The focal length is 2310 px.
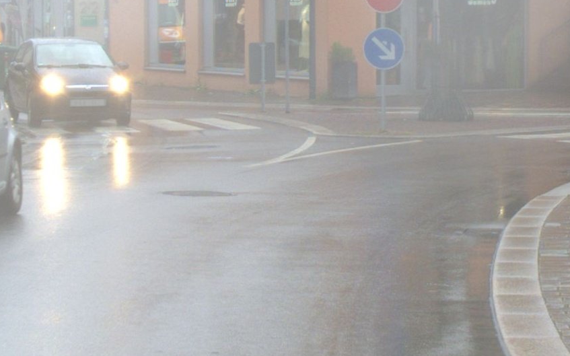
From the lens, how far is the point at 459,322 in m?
37.6

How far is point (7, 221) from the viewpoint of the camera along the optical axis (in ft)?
63.5

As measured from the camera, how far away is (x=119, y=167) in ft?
124

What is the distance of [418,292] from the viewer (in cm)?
3351

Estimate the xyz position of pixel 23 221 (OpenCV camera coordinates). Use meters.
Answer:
(-2.21, 0.36, 19.41)

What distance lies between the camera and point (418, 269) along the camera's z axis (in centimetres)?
3351

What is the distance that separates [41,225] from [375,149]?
13.4 metres

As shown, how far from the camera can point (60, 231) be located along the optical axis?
18.0 meters

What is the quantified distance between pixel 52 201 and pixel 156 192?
1324mm

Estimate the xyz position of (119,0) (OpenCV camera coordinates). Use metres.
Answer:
(-4.80, -5.11, 66.58)

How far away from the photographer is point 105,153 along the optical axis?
37.5m

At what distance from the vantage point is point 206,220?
64.2 feet

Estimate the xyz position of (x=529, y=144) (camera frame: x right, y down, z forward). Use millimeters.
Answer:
(3478, -482, 33036)

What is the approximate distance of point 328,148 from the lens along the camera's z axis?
30.7 m
